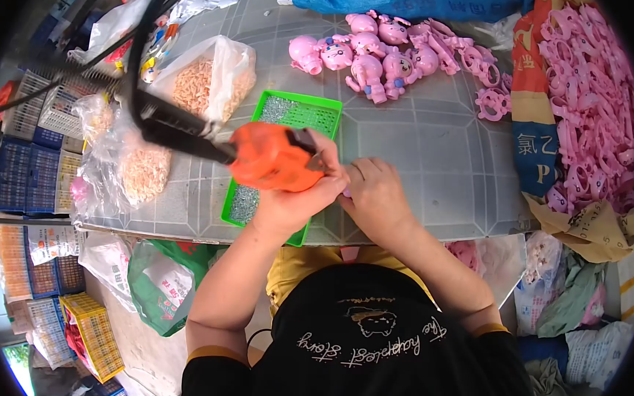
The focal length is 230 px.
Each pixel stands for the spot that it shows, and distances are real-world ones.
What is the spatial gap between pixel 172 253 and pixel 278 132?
639 mm

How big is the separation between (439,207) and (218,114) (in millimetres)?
424

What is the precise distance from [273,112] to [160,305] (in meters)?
0.775

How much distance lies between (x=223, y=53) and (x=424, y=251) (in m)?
0.456

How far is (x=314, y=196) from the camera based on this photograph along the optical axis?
0.604ft

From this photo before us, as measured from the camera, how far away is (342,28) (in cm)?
40.3

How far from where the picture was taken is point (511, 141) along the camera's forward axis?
0.334 m

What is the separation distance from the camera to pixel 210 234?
0.391 meters

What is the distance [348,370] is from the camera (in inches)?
6.84

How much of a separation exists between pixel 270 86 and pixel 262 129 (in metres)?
0.354

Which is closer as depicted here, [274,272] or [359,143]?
[359,143]

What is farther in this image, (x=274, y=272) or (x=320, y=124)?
(x=274, y=272)

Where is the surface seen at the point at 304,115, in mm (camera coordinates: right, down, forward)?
(-22, -147, 380)

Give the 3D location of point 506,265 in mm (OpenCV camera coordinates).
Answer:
(660, 230, 547)

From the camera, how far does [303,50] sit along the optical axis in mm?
361

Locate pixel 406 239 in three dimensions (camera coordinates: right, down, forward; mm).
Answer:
(118, 55, 279)

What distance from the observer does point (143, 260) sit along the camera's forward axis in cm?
57.6

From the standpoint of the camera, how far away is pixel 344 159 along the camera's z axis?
375mm

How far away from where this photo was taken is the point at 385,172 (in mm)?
292

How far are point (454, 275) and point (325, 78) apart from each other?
410 mm
